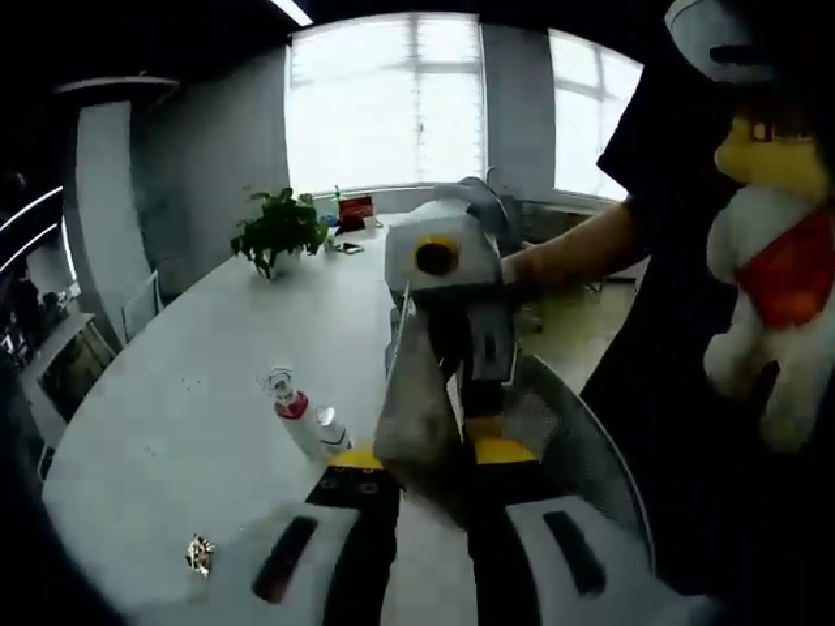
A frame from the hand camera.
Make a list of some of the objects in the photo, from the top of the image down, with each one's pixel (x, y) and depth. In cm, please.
red box: [352, 211], 158.3 cm
green potted plant: [286, 226], 87.2 cm
small white bottle: [316, 431], 31.9 cm

